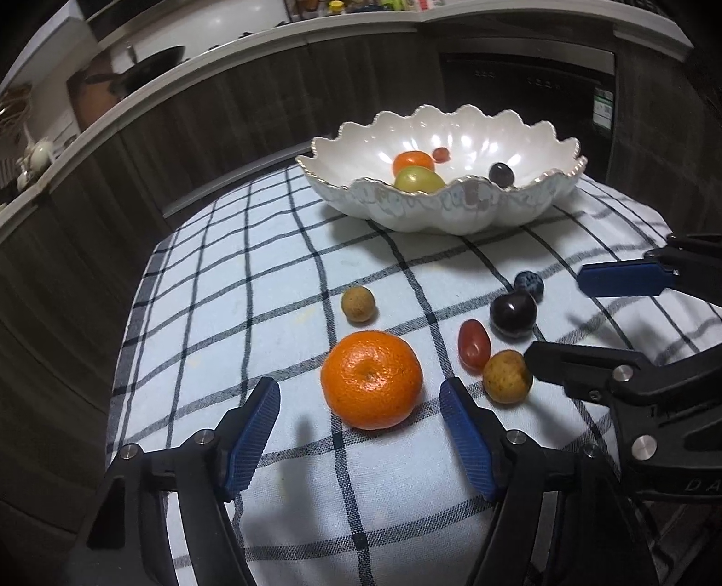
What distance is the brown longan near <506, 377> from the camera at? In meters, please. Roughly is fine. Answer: Roughly 0.11 m.
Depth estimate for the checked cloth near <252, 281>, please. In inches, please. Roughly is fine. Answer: Estimated at 9 in.
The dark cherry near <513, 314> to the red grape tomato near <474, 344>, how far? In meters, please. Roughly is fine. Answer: My estimate is 0.03 m.
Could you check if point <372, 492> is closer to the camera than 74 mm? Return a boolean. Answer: False
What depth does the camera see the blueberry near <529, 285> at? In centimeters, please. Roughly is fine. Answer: About 16 cm from the camera.
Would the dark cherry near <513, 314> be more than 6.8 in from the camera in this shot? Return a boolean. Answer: False
